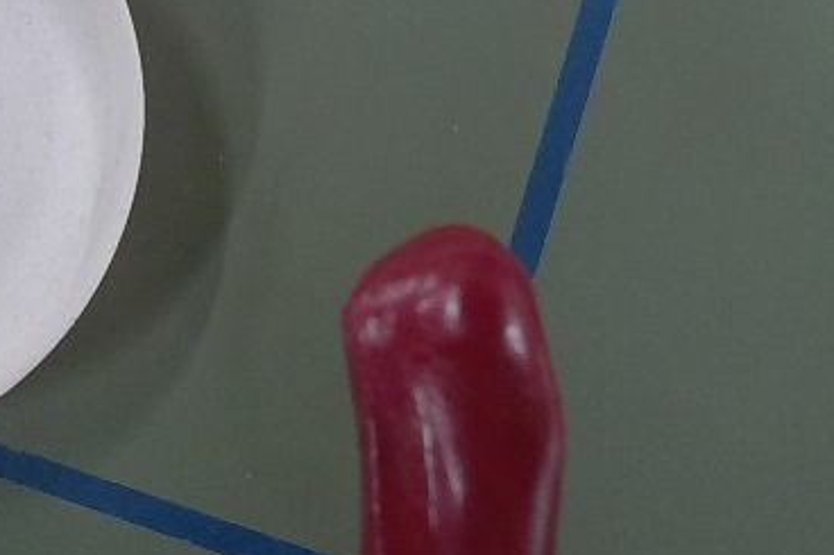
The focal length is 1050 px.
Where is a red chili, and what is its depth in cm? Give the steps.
Pixel: (452, 381)
Endpoints: (362, 455), (564, 450)
Size in pixels = sqrt((564 - 362)**2 + (455 - 450)**2) = 202 px
Actual size ~ 2.8 cm
Depth = focal length * actual size / size in pixels = 1050 * 2.8 / 202 = 14.6 cm
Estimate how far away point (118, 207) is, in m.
0.306
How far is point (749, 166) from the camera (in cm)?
31.5
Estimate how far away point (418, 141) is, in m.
0.325
